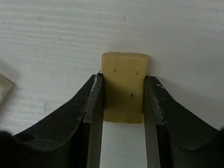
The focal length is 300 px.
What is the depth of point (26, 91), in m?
0.159
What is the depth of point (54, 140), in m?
0.071
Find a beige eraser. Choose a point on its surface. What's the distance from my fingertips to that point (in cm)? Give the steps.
Where the fingertips would meet: pixel (123, 82), depth ≈ 14.9 cm
Beige eraser: pixel (125, 68), depth ≈ 14.3 cm
Forward = object depth − fingertip depth = 14.3 − 14.9 = -0.6 cm
Right of the fingertips ≈ 0.1 cm
Down from the fingertips ≈ -0.7 cm
Straight-line distance = √(forward² + right² + down²) = √((-0.6)² + 0.1² + (-0.7)²) = 0.9 cm
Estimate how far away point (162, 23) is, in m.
0.148
